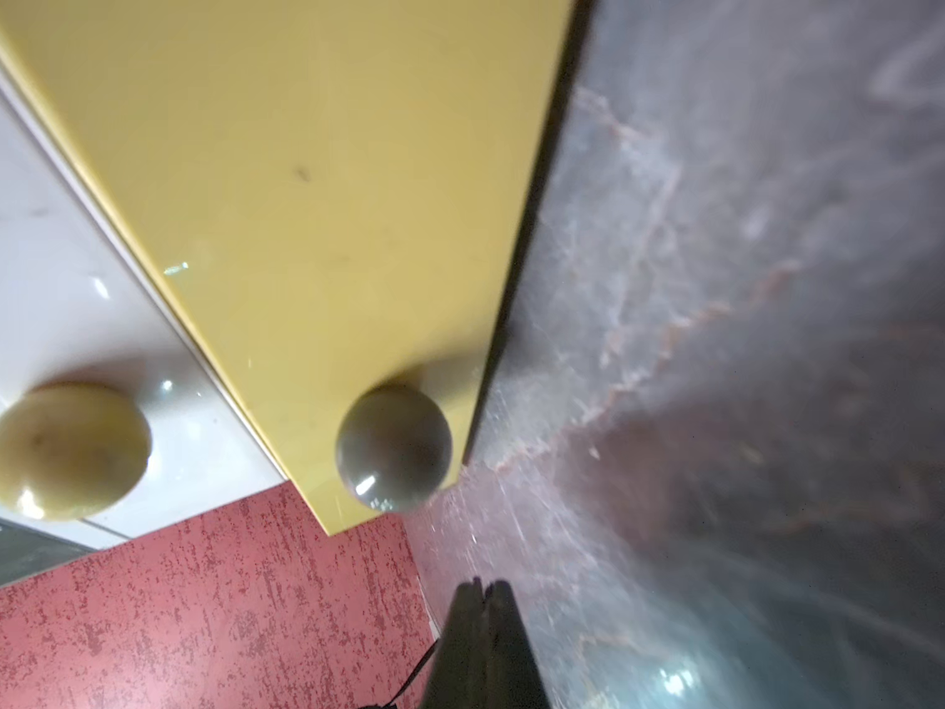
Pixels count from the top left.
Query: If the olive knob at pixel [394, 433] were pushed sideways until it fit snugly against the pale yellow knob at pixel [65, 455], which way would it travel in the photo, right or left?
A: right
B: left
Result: B
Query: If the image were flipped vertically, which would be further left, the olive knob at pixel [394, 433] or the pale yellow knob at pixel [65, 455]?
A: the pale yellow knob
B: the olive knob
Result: A
